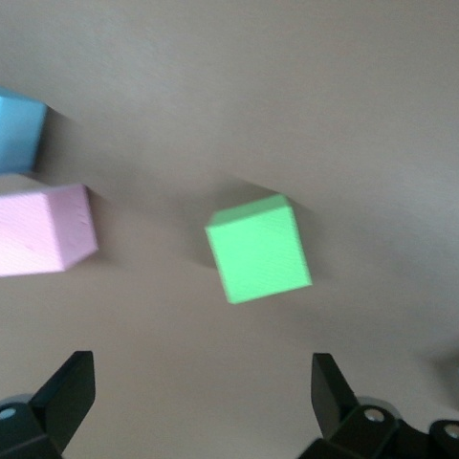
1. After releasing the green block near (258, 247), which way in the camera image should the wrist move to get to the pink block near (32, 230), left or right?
left
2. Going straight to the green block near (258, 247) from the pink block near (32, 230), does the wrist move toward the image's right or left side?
right
